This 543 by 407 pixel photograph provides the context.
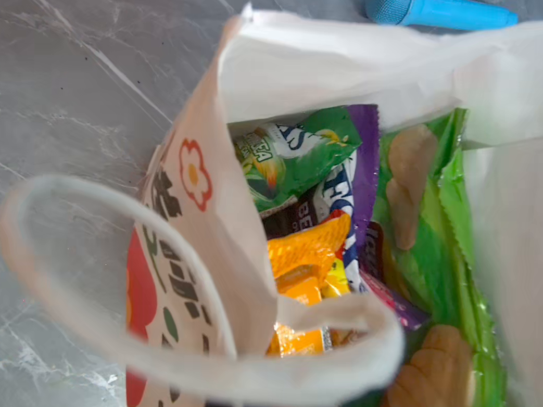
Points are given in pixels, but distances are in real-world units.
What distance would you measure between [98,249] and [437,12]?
44.1 cm

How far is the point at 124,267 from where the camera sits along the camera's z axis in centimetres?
30.5

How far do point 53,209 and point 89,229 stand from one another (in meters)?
0.032

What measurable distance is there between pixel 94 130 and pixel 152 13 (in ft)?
0.398

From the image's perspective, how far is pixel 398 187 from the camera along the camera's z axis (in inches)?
8.99

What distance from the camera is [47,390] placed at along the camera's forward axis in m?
0.280

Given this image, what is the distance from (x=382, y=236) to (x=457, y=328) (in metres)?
0.062

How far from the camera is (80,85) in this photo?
0.958 feet

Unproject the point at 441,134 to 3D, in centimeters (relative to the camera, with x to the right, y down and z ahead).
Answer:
(9.3, -3.7, 20.3)

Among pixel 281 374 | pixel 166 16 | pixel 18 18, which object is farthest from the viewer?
pixel 166 16

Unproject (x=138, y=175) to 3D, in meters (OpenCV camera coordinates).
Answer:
(-0.124, -0.025, 0.311)

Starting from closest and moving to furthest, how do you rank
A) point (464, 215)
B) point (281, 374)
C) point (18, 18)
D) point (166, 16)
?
point (281, 374) → point (464, 215) → point (18, 18) → point (166, 16)

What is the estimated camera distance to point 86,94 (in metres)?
0.294

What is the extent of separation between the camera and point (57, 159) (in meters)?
0.284

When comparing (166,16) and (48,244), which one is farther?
(166,16)

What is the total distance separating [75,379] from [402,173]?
0.297 m

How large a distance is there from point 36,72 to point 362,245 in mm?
294

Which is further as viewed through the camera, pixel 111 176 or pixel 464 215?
pixel 111 176

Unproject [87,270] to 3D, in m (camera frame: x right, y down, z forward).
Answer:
(-0.160, 0.054, 0.292)

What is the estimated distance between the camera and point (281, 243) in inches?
6.73

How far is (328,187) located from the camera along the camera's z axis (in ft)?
0.709

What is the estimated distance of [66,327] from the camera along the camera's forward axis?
285 millimetres

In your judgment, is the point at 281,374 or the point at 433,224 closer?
the point at 281,374
